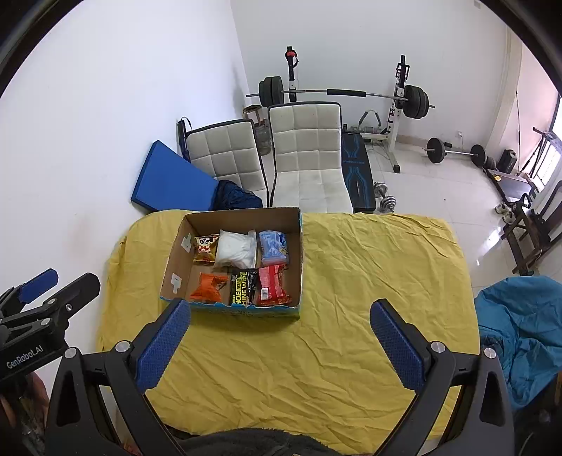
The estimated depth of the cardboard box at x=176, y=259 from the camera is 20.5 inches.
The yellow cloth at x=369, y=281 sits 20.1 inches from the camera.
The depth of point x=236, y=335 is 18.6 inches.
Measured from the camera, the closer of point x=242, y=190 and point x=108, y=186 is point x=108, y=186.
